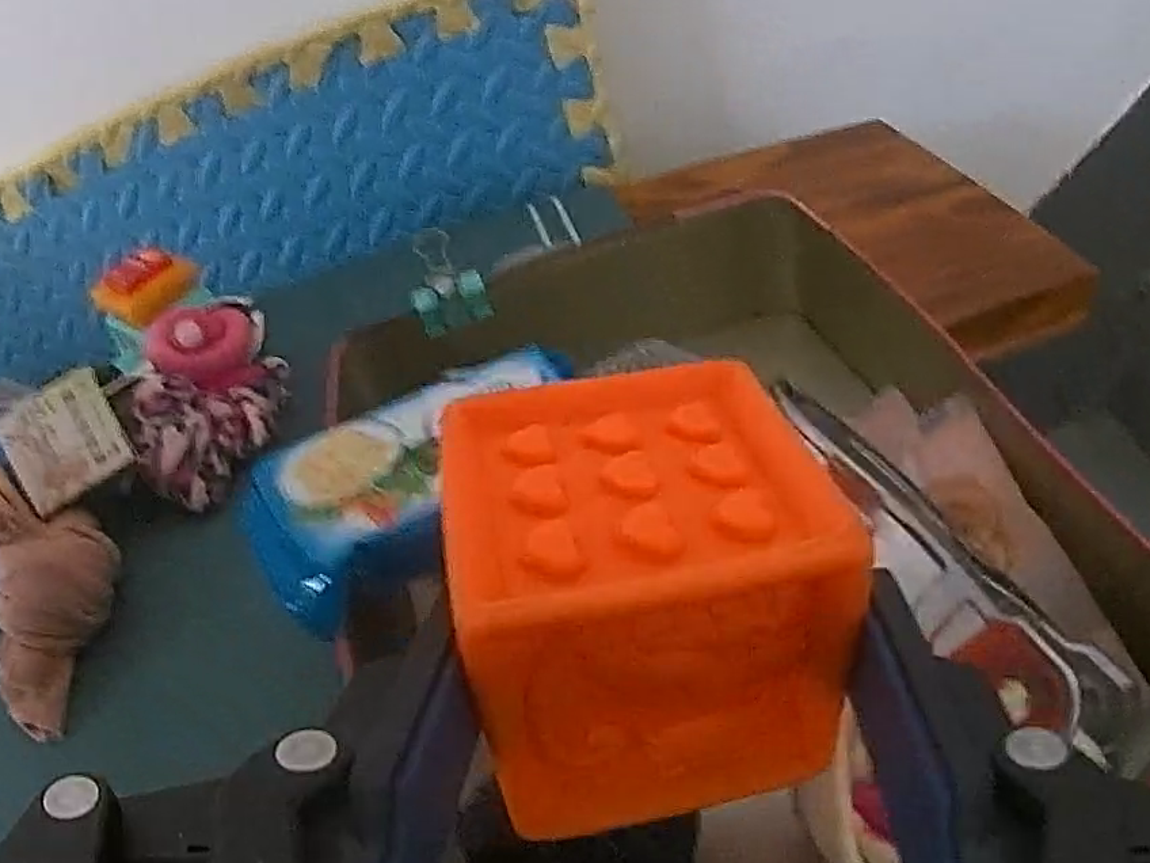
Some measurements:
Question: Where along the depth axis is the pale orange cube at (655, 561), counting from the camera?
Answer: Roughly 0.102 m

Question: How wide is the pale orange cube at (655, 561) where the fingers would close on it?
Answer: Roughly 0.052 m

